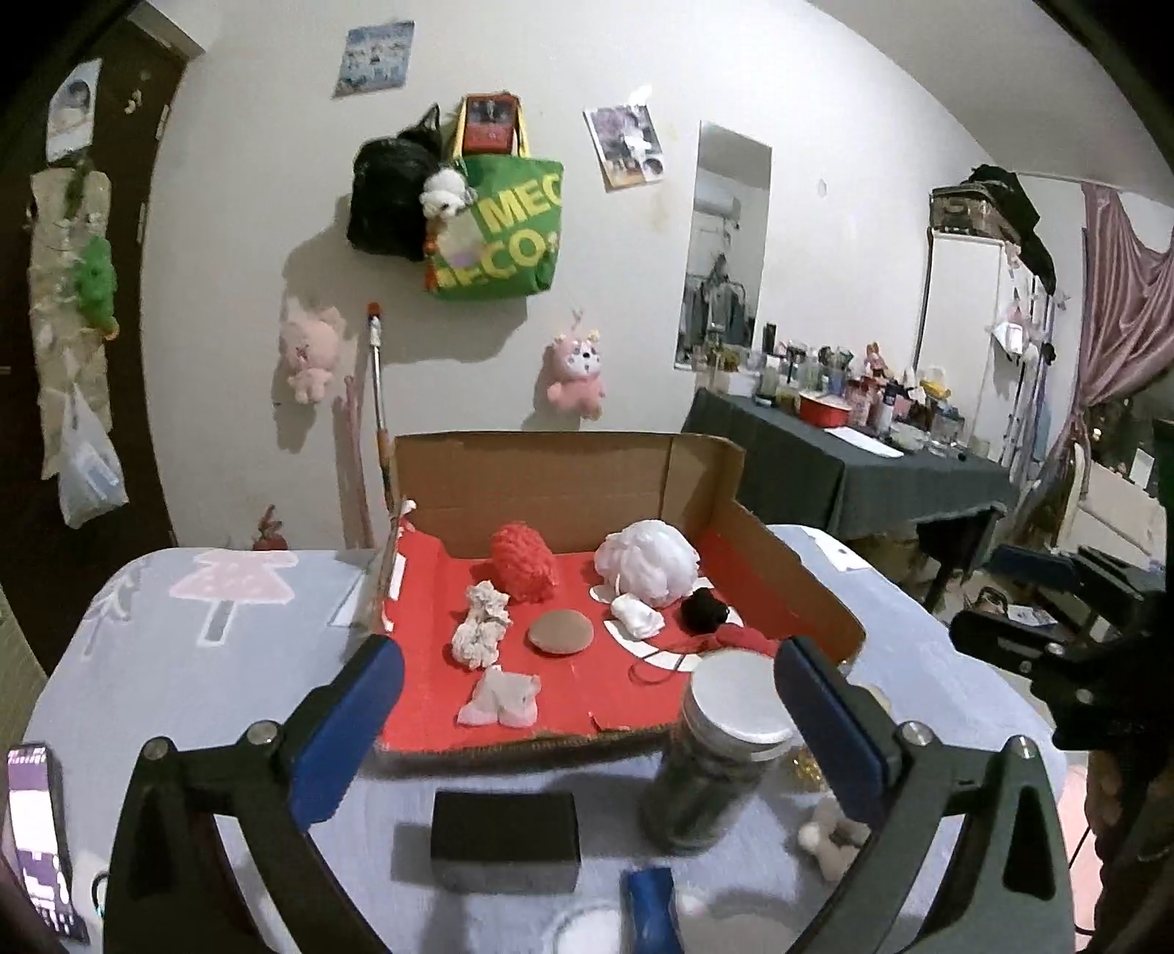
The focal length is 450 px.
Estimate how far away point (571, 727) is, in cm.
28.6
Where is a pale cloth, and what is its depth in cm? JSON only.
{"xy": [501, 699], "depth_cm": 28.7}
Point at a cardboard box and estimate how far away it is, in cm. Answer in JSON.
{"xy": [558, 470], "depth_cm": 45.4}
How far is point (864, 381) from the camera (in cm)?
121.4
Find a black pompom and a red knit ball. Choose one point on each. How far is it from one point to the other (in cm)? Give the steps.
Black pompom: at (703, 613), depth ≈ 38.5 cm
Red knit ball: at (523, 562), depth ≈ 39.6 cm
Gap across the image ≈ 16.6 cm
Depth gap = 39.6 - 38.5 = 1.1 cm
Distance = √(gap across the image² + depth gap²) = √(16.6² + 1.1²) = 16.6 cm
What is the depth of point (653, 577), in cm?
40.1
